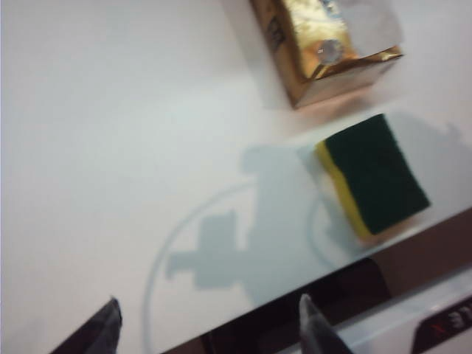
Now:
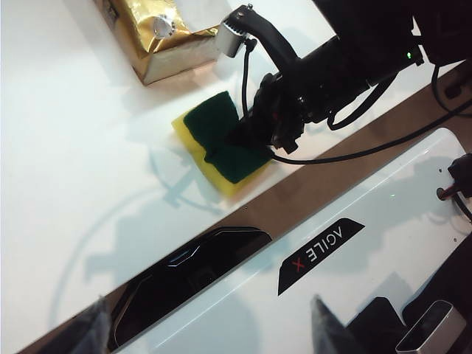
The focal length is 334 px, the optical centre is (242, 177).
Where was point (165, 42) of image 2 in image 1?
[330, 68]
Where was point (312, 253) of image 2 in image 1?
[456, 318]
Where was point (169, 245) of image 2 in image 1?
[299, 278]
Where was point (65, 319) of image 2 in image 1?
[195, 332]
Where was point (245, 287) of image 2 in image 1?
[374, 341]
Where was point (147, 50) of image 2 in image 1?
[309, 76]
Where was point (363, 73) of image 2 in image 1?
moved
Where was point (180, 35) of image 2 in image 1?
[346, 61]
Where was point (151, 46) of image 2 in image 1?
[314, 72]
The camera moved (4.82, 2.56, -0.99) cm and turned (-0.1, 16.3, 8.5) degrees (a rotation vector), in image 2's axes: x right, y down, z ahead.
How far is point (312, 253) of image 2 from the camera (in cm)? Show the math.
Match in image 1: (456, 318)
Lens distortion: small
Corrected for the turn = (456, 318) rotated by (0.1, -16.3, -8.5) degrees = (355, 277)
Disparity in x = 355 - 312 = 43 px
Pixels from centre = 355 - 242 = 113 px
Depth = (focal length · move right - pixels from centre · move ahead) / disparity = (334 · 4.82 - 113 · (-0.99)) / 43 = (1609.88 - (-111.87)) / 43 = 1721.75 / 43 = 40.0 cm
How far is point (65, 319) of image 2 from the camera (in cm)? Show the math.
Match in image 1: (195, 332)
Lens distortion: small
Corrected for the turn = (195, 332) rotated by (0.1, -16.3, -8.5) degrees = (118, 356)
Disparity in x = 118 - 65 = 53 px
Pixels from centre = 118 - 242 = -124 px
Depth = (focal length · move right - pixels from centre · move ahead) / disparity = (334 · 4.82 - (-124) · (-0.99)) / 53 = (1609.88 - 122.76) / 53 = 1487.12 / 53 = 28.1 cm
